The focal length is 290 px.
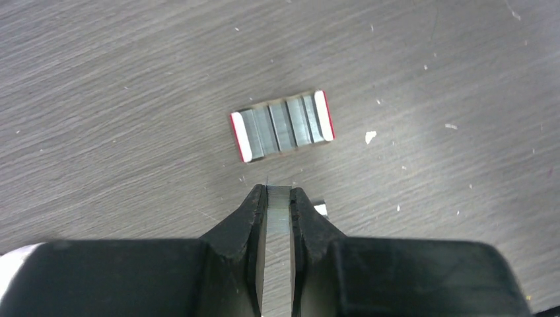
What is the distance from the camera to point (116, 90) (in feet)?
0.71

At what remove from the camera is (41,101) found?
0.22 metres

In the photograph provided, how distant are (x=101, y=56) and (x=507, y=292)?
262 mm

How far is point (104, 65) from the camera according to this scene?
0.22 meters

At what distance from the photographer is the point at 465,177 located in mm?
228

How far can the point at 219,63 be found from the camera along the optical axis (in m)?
0.22

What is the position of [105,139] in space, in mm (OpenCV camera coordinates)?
(-136, -17, 222)

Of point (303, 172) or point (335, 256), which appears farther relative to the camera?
point (303, 172)

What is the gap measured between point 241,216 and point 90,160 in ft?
0.60

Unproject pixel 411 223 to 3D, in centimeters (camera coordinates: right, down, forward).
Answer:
(10.8, 5.1, 23.1)

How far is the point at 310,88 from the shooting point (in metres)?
0.22

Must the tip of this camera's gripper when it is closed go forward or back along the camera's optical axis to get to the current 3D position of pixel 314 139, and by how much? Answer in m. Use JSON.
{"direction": "forward", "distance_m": 0.068}

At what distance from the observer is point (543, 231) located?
0.23 m

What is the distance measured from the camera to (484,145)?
8.88 inches

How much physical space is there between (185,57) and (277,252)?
6.65 inches

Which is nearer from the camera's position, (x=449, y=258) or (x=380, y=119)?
(x=449, y=258)

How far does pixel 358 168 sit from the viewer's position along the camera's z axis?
0.741 ft

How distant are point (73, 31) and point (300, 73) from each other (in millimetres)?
174

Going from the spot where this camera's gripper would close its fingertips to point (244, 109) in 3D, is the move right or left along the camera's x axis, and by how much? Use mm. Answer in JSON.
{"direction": "left", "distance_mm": 24}

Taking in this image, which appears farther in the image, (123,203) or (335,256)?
(123,203)

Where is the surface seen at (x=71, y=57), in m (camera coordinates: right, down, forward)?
(-0.159, -0.078, 0.215)

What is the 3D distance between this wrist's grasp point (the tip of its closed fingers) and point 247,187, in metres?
0.08

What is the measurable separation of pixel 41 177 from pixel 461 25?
0.35m

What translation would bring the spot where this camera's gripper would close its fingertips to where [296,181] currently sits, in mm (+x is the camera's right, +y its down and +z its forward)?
(15, -1, 77)

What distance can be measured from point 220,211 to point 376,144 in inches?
5.31
